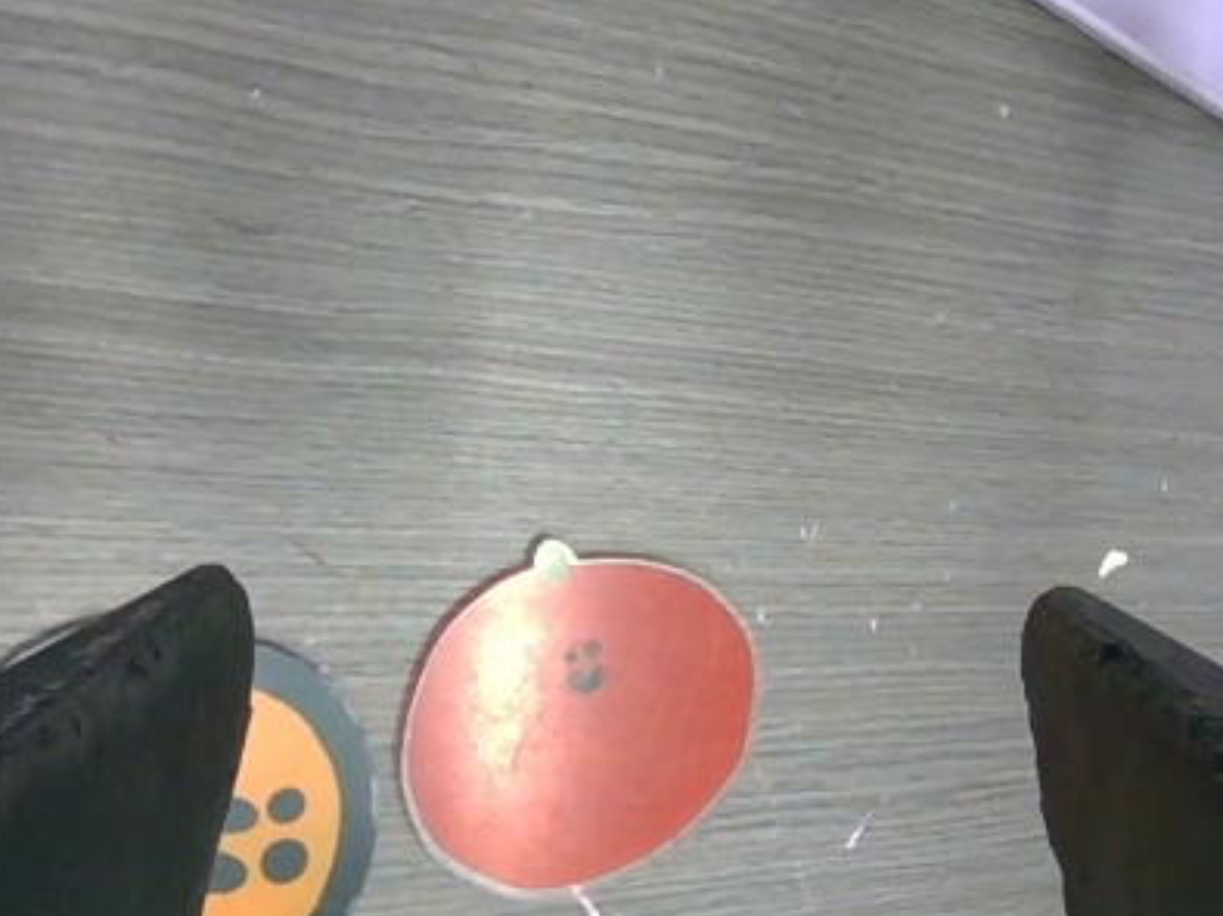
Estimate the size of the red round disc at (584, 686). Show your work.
Physical size ≈ 7.8 cm
Endpoints: (551, 890), (606, 559)
Size in pixels = √((606 - 551)² + (890 - 559)²) = 336 px
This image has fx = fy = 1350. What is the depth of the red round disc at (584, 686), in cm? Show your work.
Depth = focal length × physical size / size in pixels = 1350 × 7.8 / 336 = 31.3 cm
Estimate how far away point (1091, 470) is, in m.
0.366
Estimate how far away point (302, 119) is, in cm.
25.1
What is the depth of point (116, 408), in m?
0.245
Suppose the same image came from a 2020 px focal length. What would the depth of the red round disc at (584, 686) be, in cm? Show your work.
Depth = focal length × physical size / size in pixels = 2020 × 7.8 / 336 = 46.9 cm
